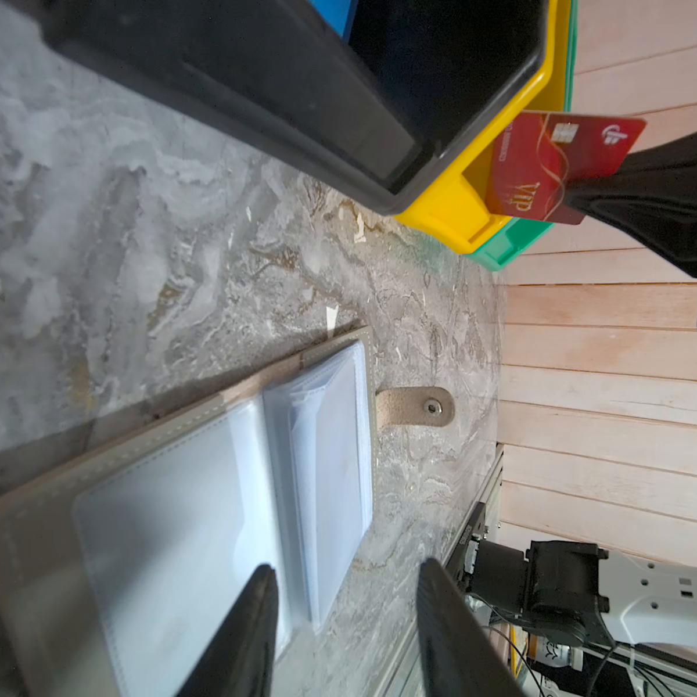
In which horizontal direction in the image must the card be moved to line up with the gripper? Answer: left
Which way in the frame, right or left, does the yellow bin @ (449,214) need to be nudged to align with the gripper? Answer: left
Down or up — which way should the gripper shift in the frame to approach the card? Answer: up
